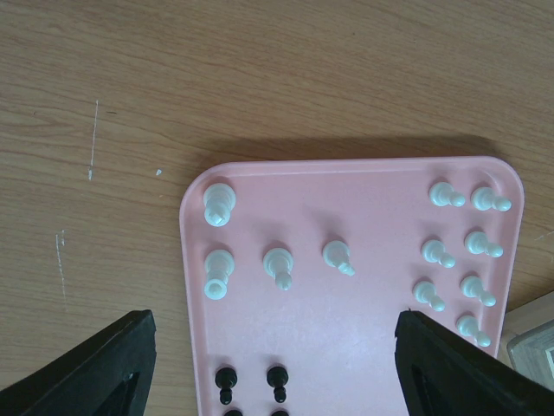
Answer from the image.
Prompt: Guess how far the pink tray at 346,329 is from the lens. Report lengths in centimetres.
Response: 24 centimetres

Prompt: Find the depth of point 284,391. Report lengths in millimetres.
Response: 233 millimetres

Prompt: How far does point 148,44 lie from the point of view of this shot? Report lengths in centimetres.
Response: 19 centimetres

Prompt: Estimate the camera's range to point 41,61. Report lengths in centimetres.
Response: 18 centimetres

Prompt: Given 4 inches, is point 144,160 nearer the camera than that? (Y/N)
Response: N

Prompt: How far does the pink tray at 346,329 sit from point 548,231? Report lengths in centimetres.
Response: 16 centimetres

